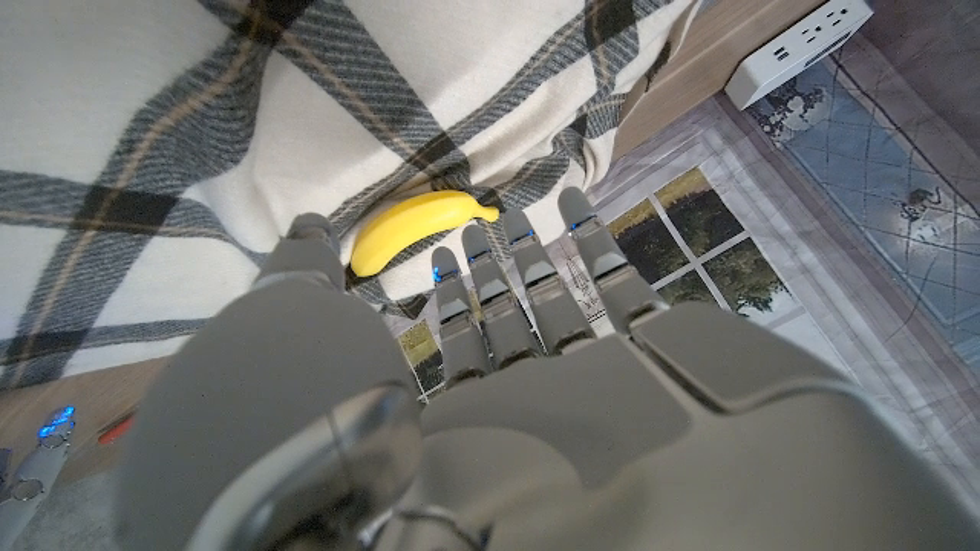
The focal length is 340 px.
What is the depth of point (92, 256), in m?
0.22
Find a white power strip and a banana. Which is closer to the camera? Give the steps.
White power strip: at (815, 37), depth ≈ 45.0 cm
Banana: at (437, 211), depth ≈ 31.4 cm
Depths: 31.4 < 45.0
Closer: banana
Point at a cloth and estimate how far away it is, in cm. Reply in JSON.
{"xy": [209, 117], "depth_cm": 15.6}
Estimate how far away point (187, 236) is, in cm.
24.5
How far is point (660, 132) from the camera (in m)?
0.58
